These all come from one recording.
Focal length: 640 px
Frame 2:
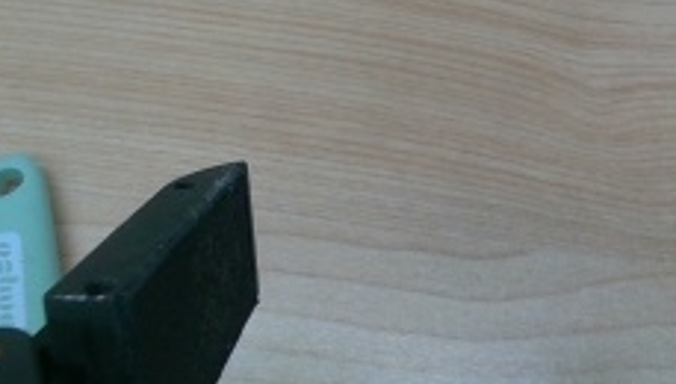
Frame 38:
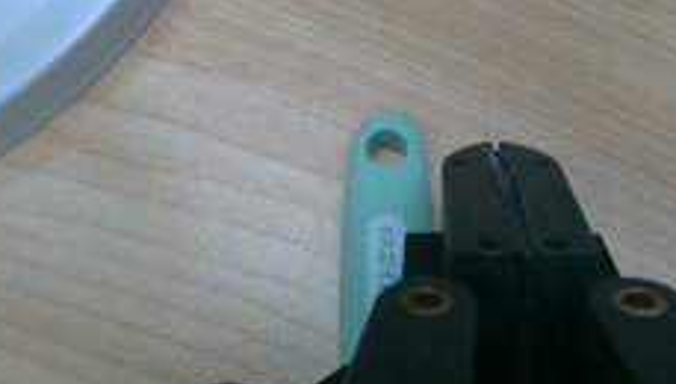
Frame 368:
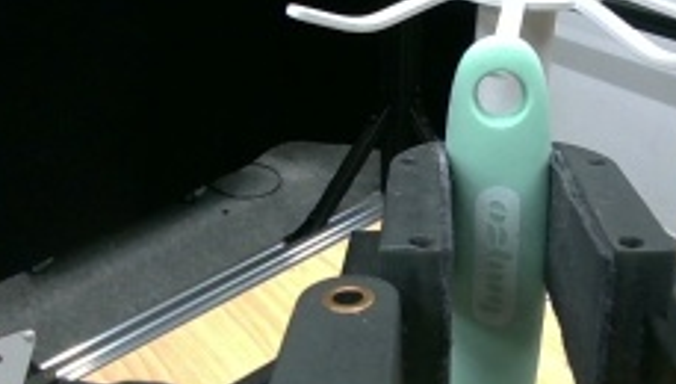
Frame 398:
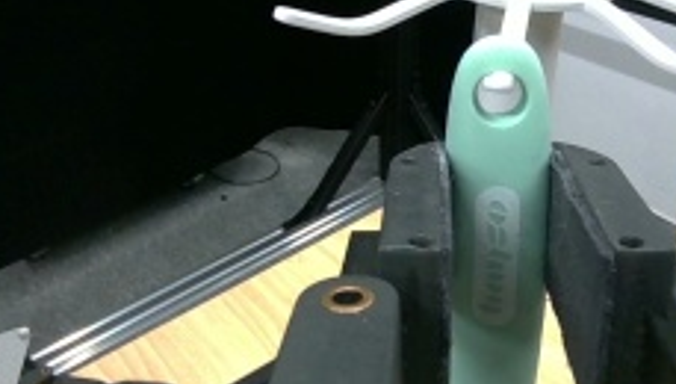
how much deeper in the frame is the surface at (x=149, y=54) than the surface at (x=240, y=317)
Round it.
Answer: 88 cm
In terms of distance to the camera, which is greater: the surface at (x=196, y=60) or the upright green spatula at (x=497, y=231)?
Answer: the surface at (x=196, y=60)
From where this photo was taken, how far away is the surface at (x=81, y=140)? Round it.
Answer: 151 cm
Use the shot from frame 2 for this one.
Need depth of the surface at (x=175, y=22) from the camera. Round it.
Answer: 19 cm
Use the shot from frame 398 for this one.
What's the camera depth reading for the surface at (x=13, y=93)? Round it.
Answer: 136 cm
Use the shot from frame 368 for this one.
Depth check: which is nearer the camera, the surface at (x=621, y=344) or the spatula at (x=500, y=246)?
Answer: the surface at (x=621, y=344)
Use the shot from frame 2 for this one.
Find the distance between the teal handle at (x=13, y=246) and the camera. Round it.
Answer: 15 cm
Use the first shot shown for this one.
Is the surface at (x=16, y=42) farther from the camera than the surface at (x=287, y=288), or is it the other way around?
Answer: the surface at (x=16, y=42)
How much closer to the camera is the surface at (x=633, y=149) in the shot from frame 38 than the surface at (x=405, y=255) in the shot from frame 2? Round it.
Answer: 2 cm
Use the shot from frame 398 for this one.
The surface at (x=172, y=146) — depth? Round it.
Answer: 169 cm
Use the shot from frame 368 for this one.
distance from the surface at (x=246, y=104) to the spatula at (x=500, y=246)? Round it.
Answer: 171 cm
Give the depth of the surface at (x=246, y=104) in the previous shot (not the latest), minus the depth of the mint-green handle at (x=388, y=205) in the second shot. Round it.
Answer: 166 cm
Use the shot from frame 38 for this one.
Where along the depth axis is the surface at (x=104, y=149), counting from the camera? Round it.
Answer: 14 cm
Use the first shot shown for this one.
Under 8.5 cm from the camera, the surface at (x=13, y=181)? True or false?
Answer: false
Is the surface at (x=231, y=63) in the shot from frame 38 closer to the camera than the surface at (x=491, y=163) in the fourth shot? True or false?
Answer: false
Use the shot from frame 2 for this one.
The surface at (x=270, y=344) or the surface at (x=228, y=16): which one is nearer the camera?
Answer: the surface at (x=270, y=344)
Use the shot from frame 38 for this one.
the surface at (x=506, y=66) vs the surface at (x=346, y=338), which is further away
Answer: the surface at (x=506, y=66)
